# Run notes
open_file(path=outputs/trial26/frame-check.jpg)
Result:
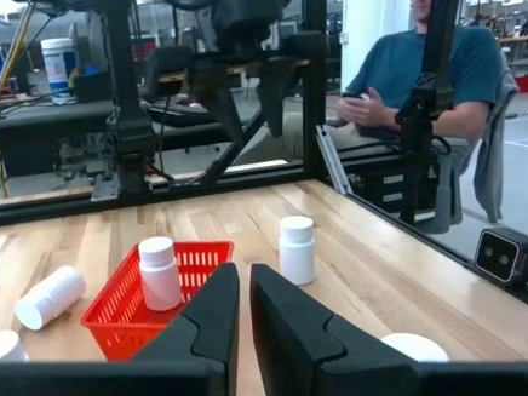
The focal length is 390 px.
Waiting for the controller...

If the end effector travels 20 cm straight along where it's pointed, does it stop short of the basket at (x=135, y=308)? yes
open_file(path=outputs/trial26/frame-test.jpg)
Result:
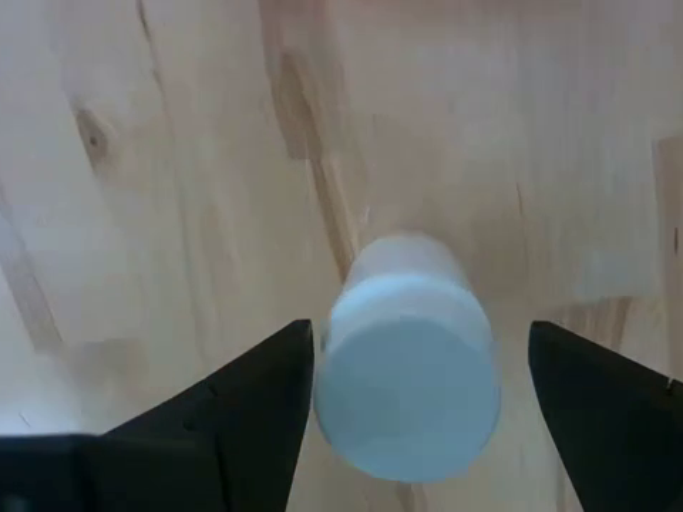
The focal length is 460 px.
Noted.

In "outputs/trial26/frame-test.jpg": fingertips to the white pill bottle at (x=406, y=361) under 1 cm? no
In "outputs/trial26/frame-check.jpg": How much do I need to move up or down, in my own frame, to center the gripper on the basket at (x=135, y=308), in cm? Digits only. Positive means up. -18
